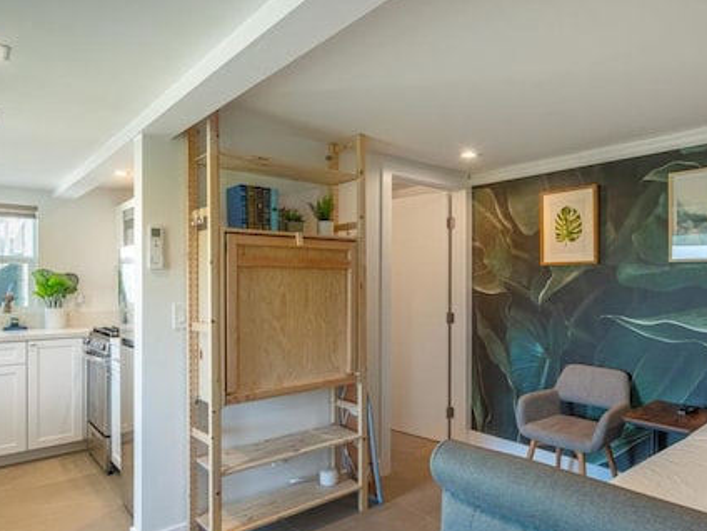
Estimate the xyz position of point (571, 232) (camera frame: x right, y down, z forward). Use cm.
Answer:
(157, -23, 335)

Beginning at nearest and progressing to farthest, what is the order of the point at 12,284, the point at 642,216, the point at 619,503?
1. the point at 619,503
2. the point at 642,216
3. the point at 12,284

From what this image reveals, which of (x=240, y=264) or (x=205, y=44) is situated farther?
(x=240, y=264)

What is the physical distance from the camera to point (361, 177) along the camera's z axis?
300 cm

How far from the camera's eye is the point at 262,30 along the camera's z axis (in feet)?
5.29

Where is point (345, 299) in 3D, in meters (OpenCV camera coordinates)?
(-0.03, 0.21, 2.90)

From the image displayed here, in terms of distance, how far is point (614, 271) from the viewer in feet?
10.2

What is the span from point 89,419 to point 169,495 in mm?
1895

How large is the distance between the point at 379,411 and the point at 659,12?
2.75m

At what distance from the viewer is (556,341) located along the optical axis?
3.42 metres

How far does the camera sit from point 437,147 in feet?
10.8

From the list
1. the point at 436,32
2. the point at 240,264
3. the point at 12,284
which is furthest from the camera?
the point at 12,284

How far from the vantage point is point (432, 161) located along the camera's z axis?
368 centimetres

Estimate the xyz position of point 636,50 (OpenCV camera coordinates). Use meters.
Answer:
(1.12, -0.84, 1.86)

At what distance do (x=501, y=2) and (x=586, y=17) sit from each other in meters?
0.33

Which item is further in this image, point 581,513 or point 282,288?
point 282,288

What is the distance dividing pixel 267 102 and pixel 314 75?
440 millimetres

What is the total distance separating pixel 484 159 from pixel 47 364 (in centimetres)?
373

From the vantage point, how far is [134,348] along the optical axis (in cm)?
276

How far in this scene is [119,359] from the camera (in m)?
3.27

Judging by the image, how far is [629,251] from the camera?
304cm

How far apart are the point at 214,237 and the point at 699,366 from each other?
2.83 metres

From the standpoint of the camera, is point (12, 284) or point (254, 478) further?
point (12, 284)
